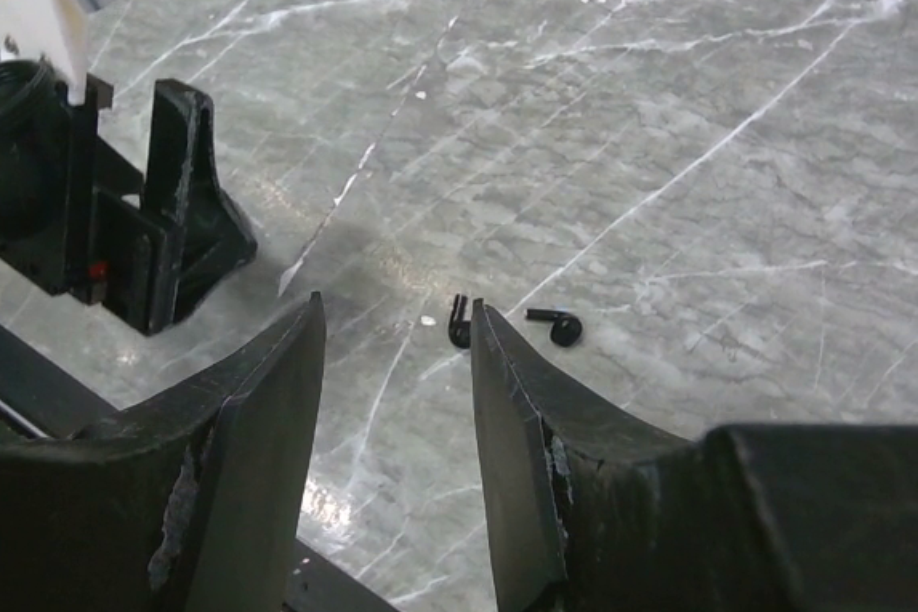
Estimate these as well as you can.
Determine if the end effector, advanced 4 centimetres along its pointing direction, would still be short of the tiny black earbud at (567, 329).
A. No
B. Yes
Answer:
B
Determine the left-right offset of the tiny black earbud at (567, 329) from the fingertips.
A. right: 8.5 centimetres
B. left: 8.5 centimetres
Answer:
A
